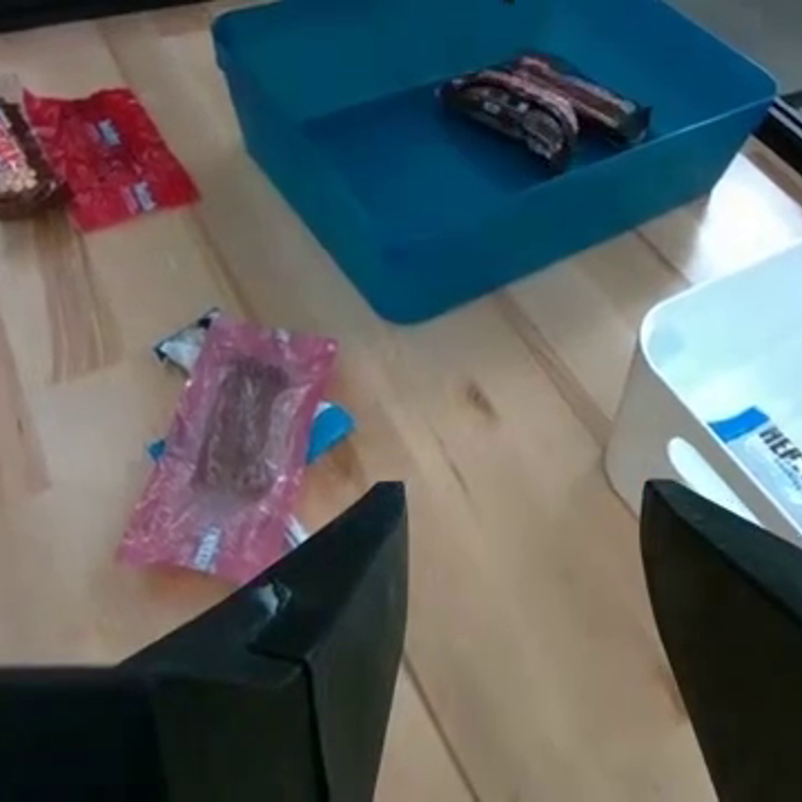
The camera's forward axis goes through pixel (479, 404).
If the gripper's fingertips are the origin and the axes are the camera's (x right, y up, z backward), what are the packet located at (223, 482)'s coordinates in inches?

(-4.1, -0.5, -6.4)

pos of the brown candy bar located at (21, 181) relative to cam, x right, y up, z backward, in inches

(-8.7, 4.1, -13.8)

